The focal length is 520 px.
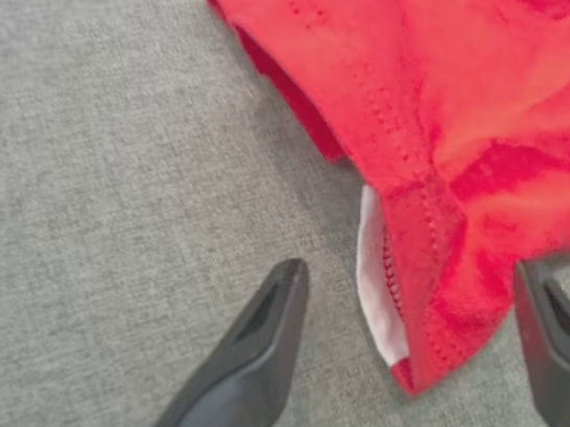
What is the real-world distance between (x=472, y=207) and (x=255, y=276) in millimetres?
58

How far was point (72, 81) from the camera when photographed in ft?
0.47

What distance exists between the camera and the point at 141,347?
11.0 cm

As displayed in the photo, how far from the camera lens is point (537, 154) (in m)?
0.13

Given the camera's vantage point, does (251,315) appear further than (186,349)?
No

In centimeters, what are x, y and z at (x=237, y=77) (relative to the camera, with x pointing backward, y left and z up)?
(-14.6, 1.2, 3.7)

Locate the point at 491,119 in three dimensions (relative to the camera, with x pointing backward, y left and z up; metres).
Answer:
(-0.137, -0.058, 0.027)

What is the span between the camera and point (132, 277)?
0.382 feet

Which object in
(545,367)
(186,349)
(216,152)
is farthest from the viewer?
(216,152)

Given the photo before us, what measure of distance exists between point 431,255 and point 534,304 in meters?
0.03

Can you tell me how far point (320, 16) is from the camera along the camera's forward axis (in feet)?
0.43

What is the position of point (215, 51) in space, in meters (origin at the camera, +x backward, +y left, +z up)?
(-0.151, 0.018, 0.045)

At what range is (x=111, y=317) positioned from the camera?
0.369 ft

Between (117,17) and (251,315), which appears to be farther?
(117,17)

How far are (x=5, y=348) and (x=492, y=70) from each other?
14.0cm

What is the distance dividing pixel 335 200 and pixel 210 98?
0.04 m

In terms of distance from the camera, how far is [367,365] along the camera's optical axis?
11.1cm

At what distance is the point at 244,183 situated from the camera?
12.9cm

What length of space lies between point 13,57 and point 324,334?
0.11 m

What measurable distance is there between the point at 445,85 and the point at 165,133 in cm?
7.7

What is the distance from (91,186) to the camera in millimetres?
127

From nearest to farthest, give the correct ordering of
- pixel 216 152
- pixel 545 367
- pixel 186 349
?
pixel 545 367
pixel 186 349
pixel 216 152

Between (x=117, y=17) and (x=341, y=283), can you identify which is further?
(x=117, y=17)
